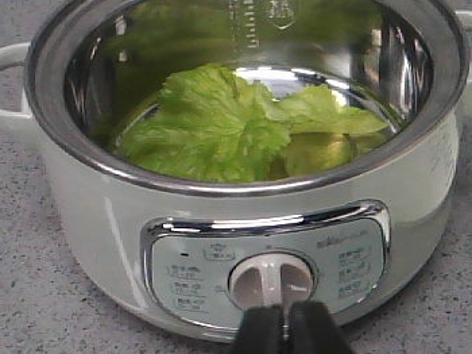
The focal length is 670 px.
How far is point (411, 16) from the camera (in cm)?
39.1
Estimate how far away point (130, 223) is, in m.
0.303
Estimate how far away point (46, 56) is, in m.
0.358
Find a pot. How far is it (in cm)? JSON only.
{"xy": [189, 253], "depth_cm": 29.7}
